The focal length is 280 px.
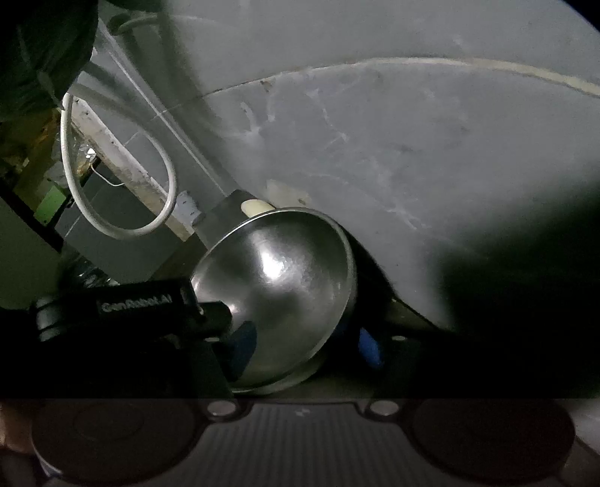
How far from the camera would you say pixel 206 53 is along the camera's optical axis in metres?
0.100

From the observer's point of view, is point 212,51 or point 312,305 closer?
point 212,51

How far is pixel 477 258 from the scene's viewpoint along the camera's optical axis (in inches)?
2.92

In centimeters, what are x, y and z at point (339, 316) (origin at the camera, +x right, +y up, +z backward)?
(1.5, -2.3, -11.5)

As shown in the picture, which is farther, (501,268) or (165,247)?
(165,247)

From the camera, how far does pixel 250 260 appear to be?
0.183 metres

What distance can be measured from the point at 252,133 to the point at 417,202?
0.111 metres

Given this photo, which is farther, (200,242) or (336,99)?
(200,242)

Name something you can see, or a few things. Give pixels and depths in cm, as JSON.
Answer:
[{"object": "bowl", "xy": [277, 295], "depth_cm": 17.4}]

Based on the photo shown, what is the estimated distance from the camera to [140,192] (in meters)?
0.509

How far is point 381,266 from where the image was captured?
0.156 meters

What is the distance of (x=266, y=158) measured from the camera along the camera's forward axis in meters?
0.167

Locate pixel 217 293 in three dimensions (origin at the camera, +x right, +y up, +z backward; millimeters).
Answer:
(-60, -22, -184)

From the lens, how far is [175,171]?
44.5 centimetres

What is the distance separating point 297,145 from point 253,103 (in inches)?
1.19

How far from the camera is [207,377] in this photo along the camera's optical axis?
69 millimetres

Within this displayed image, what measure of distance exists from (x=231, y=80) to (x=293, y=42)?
63 mm

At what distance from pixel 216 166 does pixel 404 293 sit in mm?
308
